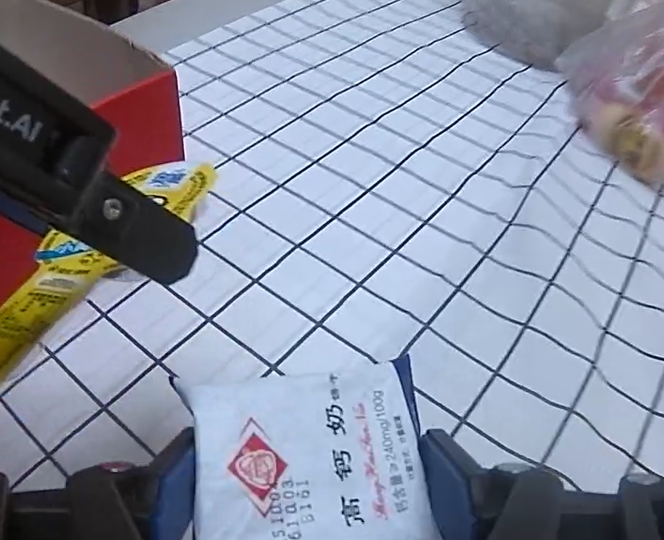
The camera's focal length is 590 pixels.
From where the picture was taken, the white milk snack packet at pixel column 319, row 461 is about 13cm away.
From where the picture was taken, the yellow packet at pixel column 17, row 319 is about 14cm away.
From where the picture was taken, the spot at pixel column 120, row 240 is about 13cm away.
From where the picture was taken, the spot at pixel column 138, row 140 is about 31cm away.
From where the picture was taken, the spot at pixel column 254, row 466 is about 13cm away.
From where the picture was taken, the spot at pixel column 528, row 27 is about 57cm away.
